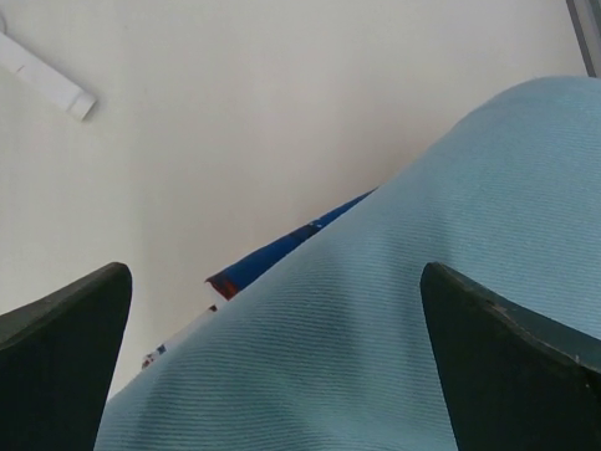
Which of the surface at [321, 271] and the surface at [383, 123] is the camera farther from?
surface at [383, 123]

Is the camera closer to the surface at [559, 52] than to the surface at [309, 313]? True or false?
False.

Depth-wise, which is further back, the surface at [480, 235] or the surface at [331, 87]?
surface at [331, 87]

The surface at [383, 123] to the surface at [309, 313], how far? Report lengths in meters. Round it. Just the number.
0.32

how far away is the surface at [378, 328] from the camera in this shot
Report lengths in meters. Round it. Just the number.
0.17

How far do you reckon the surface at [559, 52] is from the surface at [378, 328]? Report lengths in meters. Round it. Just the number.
0.40

